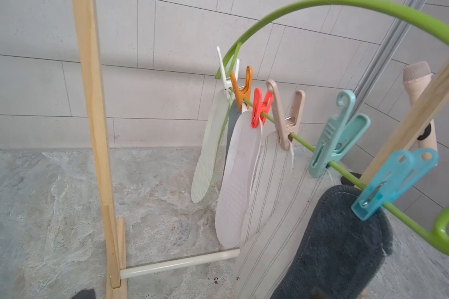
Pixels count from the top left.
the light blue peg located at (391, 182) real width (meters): 0.02
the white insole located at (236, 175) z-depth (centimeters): 34
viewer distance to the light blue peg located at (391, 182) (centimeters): 15
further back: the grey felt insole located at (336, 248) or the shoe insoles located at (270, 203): shoe insoles
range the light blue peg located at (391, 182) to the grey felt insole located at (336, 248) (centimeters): 7
